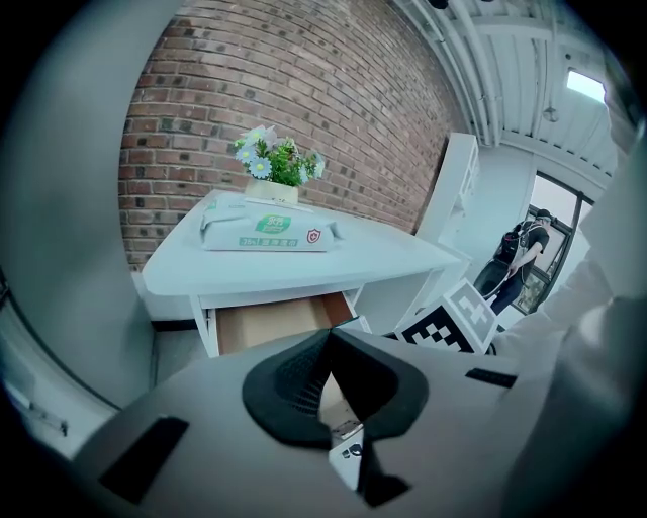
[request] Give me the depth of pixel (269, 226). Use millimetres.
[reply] 155 millimetres
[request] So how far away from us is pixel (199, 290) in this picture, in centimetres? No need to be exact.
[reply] 10 centimetres
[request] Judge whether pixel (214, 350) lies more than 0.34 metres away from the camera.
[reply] No
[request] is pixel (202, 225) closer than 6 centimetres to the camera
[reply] No
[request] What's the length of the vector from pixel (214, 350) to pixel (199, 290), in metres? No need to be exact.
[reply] 0.15 metres
